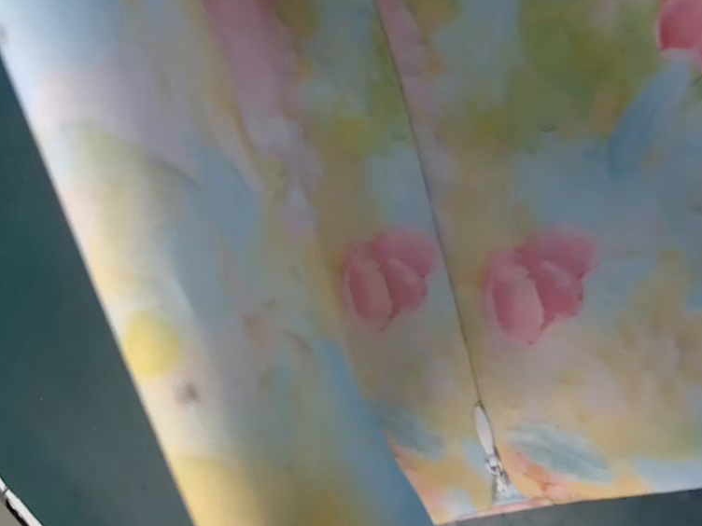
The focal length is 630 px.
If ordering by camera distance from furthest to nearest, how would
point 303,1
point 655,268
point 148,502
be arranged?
point 148,502
point 303,1
point 655,268

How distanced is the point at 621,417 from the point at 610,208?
0.187ft

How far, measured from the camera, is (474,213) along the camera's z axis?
0.20 meters

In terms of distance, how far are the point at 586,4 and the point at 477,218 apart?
62 mm

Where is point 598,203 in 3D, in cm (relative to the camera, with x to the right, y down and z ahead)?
(7.1, -1.5, 19.3)

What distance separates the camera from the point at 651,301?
187 mm

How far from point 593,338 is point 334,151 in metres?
0.10

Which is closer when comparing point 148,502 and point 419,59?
point 419,59

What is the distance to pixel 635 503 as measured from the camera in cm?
18.6

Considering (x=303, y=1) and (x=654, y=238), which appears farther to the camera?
(x=303, y=1)

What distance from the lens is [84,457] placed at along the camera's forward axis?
25.2 cm

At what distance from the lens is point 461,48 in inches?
8.02

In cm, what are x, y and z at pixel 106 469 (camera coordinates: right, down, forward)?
(-10.3, 8.1, 24.9)

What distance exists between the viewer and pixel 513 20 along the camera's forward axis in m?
0.20

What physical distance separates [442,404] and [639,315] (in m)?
0.06

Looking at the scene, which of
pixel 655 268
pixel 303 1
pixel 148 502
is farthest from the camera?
pixel 148 502

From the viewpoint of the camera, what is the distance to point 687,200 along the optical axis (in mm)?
186

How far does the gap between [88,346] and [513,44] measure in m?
0.19

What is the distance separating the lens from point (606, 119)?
192 millimetres

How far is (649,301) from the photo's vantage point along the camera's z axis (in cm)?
18.8

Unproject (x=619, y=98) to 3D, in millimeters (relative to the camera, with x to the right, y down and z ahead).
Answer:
(74, -42, 191)

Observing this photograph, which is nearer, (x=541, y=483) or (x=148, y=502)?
(x=541, y=483)

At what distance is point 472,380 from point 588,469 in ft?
0.14
